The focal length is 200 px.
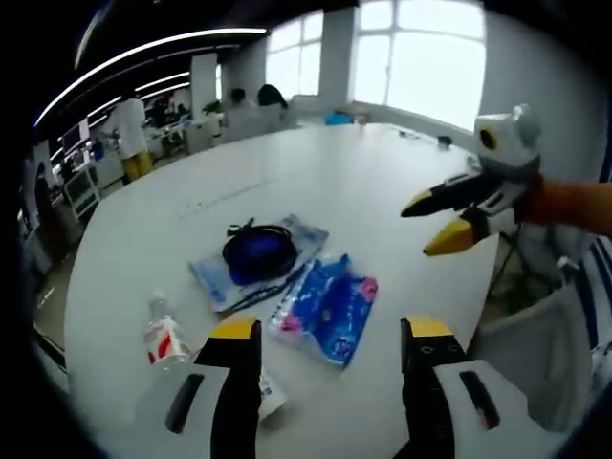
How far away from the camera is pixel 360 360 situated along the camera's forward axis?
0.201m

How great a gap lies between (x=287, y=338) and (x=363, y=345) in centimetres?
9.2

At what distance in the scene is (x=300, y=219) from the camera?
1.328 ft

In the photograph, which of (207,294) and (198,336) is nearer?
(198,336)

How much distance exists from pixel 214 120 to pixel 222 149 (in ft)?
7.390

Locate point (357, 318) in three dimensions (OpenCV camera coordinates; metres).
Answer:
(0.039, 0.104, 0.238)

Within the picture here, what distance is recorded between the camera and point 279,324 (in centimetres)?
23.0

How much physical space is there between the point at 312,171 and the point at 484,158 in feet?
1.604

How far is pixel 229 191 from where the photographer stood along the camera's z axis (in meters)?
0.488

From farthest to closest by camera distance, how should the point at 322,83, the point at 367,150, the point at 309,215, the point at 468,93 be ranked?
the point at 322,83 > the point at 468,93 > the point at 367,150 > the point at 309,215

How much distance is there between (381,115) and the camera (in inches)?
87.96

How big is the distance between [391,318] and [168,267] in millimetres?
375

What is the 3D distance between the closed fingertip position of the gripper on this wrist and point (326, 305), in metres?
0.113

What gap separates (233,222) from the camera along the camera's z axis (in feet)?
1.268

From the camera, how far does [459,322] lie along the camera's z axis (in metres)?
0.231

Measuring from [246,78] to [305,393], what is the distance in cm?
555.6

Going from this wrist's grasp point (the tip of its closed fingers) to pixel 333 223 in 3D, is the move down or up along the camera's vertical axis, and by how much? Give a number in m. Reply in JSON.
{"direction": "up", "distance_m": 0.075}

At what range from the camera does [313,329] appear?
0.196 m

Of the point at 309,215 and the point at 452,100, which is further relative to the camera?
the point at 452,100

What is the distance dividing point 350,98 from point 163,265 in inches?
117.04

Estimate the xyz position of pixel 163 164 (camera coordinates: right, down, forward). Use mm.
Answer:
(-3148, -1380, 2834)

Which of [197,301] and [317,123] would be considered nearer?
[197,301]

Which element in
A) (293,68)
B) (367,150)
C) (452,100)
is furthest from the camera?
(293,68)

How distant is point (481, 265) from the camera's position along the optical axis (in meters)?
0.321

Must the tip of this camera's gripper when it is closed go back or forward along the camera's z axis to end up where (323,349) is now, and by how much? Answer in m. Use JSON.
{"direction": "forward", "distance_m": 0.075}

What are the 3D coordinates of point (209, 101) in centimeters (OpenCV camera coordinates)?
(-299.7, -346.4, 375.7)

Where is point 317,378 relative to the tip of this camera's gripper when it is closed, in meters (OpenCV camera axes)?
(-0.006, 0.105, 0.059)
